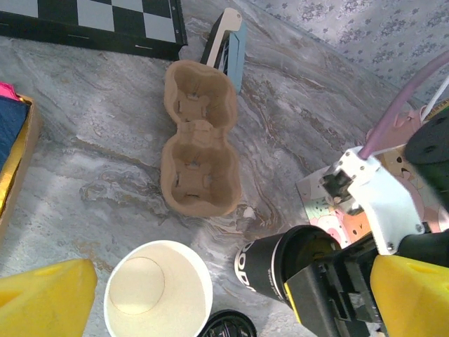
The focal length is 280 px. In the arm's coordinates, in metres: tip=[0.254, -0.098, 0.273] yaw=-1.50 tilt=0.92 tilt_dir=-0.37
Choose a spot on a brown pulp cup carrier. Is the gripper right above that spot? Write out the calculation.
Brown pulp cup carrier: pixel (200, 179)
Going straight down, the gripper lands at: (120, 270)
Offset right in the image ≈ 0.090 m
Offset up in the image ≈ 0.120 m
Image right, in the arm's axes = (cos(yaw), sin(yaw)) = (cos(-1.50), sin(-1.50)) = (0.071, -0.997)
Image up, in the arm's axes = (-sin(yaw), cos(yaw)) = (0.997, 0.071)
Move = offset right × image right + offset up × image up = 0.090 × (0.071, -0.997) + 0.120 × (0.997, 0.071) = (0.126, -0.081) m
Target = tip + move = (0.254, -0.098) + (0.126, -0.081) = (0.380, -0.179) m
Distance to move = √(0.126² + (-0.081)²) = 0.150 m
Lined up (within 0.02 m)? 0.150 ≥ 0.02, so no
